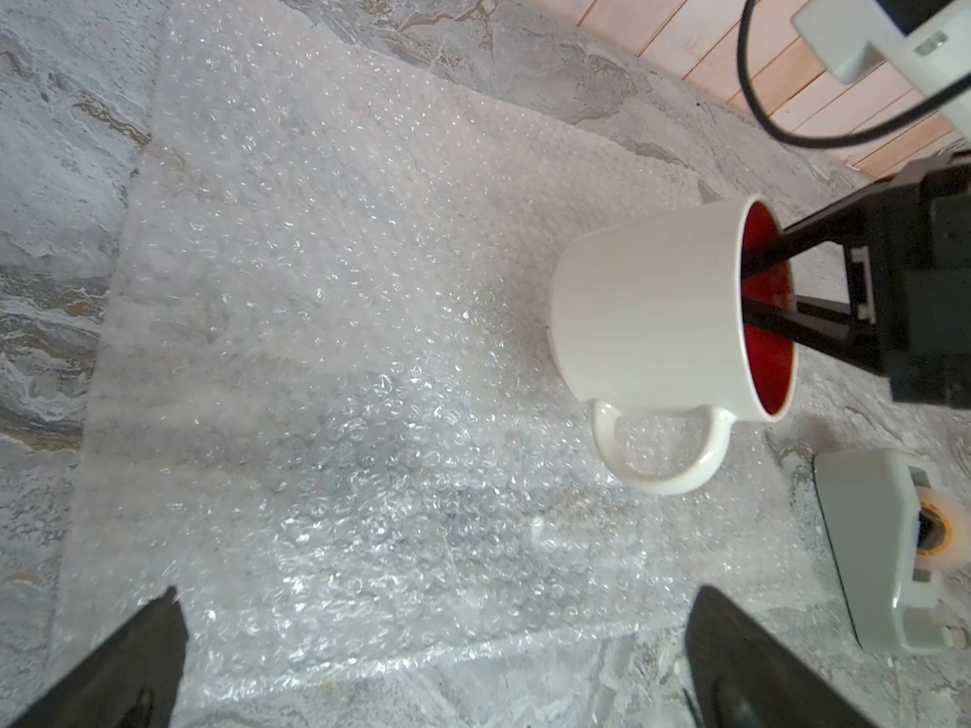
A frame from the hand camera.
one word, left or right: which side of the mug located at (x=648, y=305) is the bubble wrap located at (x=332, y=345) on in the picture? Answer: Left.
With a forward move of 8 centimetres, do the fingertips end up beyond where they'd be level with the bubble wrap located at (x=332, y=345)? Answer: Nope.
